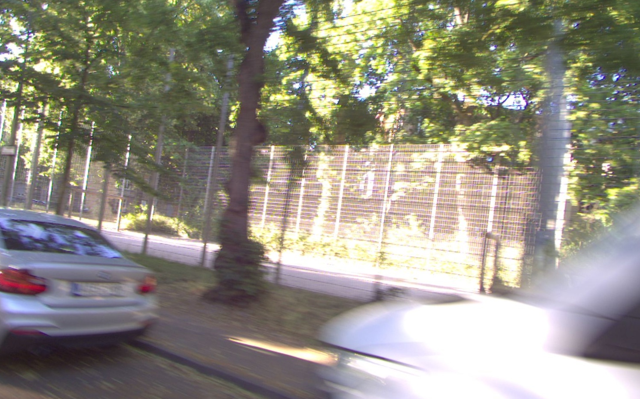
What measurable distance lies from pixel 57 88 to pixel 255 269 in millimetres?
6296

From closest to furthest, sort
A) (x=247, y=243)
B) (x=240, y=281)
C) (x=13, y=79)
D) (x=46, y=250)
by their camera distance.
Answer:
(x=46, y=250) → (x=240, y=281) → (x=247, y=243) → (x=13, y=79)

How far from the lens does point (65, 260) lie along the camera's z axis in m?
3.78

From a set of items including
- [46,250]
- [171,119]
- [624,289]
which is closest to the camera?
[624,289]

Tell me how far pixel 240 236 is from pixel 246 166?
46.1 inches

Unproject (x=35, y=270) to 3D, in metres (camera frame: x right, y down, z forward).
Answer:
(-2.42, 0.58, 3.46)

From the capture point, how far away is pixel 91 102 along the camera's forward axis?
34.2 ft

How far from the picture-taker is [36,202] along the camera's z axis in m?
16.4

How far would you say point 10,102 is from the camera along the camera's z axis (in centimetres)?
946

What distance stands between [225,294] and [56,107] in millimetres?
7171

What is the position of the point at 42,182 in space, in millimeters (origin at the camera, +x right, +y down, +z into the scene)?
(-10969, -628, 16358)

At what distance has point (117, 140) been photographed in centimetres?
1204

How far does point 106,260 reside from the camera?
4.22 meters

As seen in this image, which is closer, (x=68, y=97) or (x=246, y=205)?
(x=246, y=205)

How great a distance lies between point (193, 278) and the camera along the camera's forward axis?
8.96 m

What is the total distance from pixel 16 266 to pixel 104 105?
26.5 ft

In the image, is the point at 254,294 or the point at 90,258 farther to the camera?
the point at 254,294

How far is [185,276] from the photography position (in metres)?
9.55

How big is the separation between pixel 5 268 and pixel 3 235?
603 millimetres

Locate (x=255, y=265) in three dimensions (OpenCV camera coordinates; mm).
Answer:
(-1182, 1165, 7625)

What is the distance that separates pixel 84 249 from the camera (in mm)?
4232

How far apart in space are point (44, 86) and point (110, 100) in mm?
3103

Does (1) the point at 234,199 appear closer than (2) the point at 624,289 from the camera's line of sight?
No
